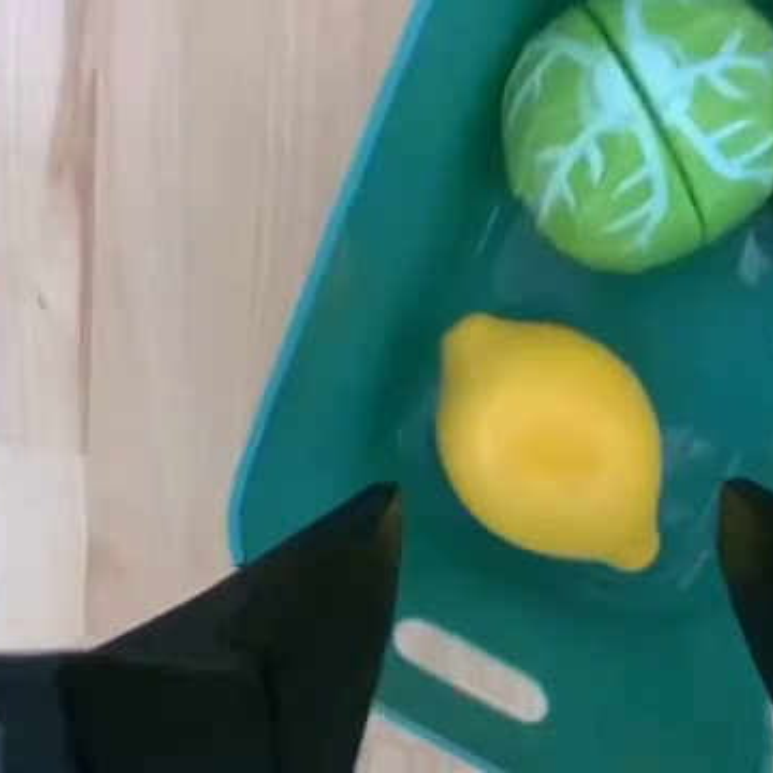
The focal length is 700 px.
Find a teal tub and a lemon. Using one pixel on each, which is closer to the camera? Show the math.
Teal tub: at (340, 432), depth ≈ 14.4 cm
Lemon: at (550, 449), depth ≈ 12.1 cm
Comparison: 12.1 < 14.4
Closer to the camera: lemon
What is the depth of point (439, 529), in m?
0.17
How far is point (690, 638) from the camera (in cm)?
15.7
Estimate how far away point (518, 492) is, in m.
0.12
